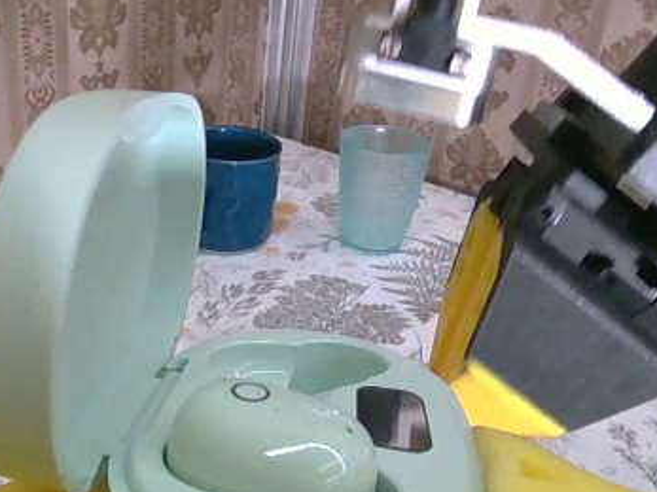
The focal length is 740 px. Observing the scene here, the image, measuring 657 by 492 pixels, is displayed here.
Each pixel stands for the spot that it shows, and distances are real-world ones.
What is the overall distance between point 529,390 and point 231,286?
391 millimetres

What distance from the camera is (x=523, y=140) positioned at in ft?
0.75

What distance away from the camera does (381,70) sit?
188mm

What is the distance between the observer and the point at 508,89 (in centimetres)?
79.6

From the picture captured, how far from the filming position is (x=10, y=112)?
0.62m

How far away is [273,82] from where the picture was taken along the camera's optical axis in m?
0.92

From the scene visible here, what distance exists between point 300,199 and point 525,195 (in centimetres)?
55.0

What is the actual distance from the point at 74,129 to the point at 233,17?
2.684 feet

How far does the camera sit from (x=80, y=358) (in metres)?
0.07

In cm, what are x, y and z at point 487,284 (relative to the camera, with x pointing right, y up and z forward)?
(4.3, -1.0, 20.2)

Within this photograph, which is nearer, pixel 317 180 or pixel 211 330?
pixel 211 330

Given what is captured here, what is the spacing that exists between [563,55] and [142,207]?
0.13 metres

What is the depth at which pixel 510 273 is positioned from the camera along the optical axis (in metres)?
0.19

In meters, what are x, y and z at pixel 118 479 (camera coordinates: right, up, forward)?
(-0.020, -0.022, 0.070)

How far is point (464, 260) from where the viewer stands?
0.24 m

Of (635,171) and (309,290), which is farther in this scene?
(309,290)

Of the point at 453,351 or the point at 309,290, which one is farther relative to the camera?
the point at 309,290

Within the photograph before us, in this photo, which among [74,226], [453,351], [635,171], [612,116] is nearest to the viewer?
[74,226]

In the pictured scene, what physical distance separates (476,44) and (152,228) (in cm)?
11.8

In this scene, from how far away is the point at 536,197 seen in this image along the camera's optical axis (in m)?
0.19

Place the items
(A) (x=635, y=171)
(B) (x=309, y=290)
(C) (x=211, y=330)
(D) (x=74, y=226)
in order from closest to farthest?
(D) (x=74, y=226) < (A) (x=635, y=171) < (C) (x=211, y=330) < (B) (x=309, y=290)

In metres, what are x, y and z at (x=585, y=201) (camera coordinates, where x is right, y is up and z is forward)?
(0.065, 0.011, 0.190)

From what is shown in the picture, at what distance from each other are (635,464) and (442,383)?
0.40 metres
